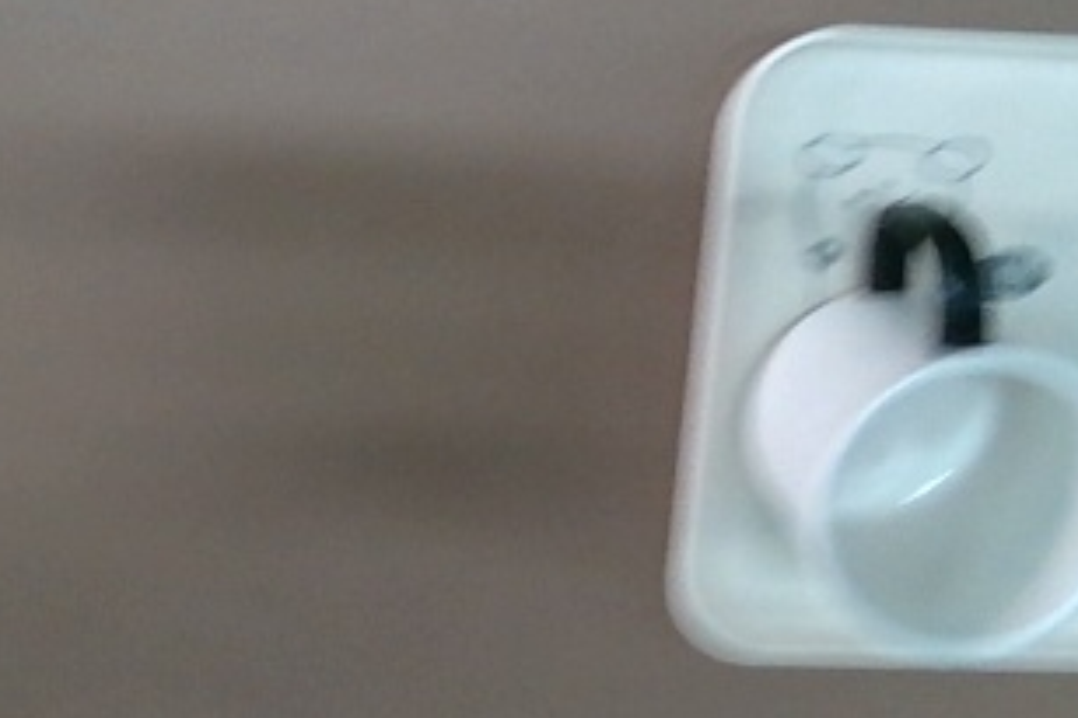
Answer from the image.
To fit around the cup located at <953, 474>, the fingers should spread 12 centimetres.
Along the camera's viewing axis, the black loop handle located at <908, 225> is 43 centimetres out.
